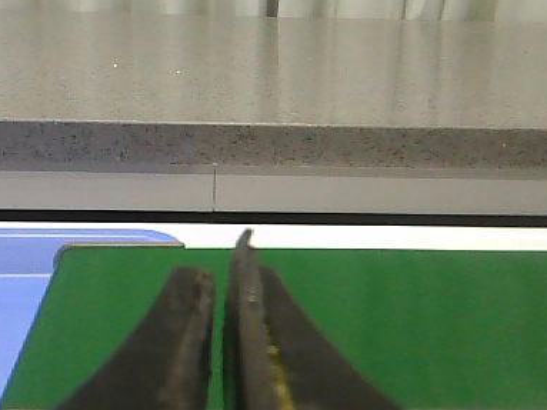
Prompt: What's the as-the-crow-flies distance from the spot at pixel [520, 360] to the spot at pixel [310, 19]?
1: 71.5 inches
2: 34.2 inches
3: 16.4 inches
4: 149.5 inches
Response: 2

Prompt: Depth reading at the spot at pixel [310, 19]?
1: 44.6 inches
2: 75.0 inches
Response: 1

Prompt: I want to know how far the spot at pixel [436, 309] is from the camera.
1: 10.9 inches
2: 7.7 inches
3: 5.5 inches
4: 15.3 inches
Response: 4

